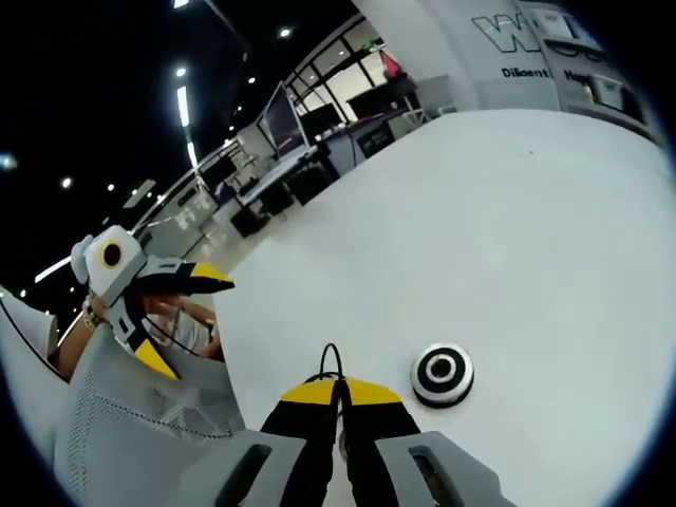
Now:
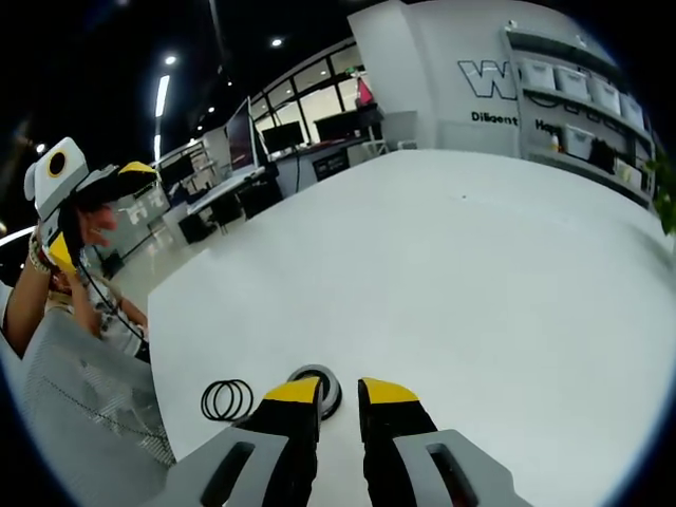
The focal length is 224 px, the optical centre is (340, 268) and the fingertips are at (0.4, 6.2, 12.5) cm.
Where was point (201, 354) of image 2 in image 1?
[282, 343]
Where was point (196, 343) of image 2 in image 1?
[274, 335]
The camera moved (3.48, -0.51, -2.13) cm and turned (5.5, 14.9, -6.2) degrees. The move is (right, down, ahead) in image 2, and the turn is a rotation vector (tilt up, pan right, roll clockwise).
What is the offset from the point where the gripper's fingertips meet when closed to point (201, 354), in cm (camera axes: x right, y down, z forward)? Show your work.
Same point in image 1: (282, 343)
Lens distortion: too large to triangulate
Depth by eye ≈ 21.7 cm
Right of the camera ≈ -16.8 cm
Down from the camera ≈ 10.4 cm
From the fingertips = (right, down, depth) - fingertips = (-16.8, 10.4, 21.7) - (0.4, 6.2, 12.5) = (-17.2, 4.2, 9.2) cm
Between the fingers? no
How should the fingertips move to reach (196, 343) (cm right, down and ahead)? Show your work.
Same point in image 1: (274, 335)
Lens distortion: too large to triangulate
Depth by eye ≈ 23.3 cm
Right of the camera ≈ -18.5 cm
Down from the camera ≈ 9.7 cm
From the fingertips = (right, down, depth) - fingertips = (-18.5, 9.7, 23.3) - (0.4, 6.2, 12.5) = (-18.9, 3.5, 10.8) cm
Between the fingers? no
